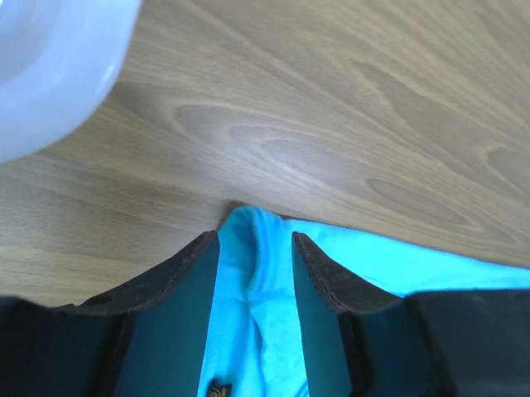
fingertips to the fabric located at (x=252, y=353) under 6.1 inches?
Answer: Yes
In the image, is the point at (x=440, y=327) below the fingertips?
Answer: Yes
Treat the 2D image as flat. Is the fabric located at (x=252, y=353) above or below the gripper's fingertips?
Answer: Below
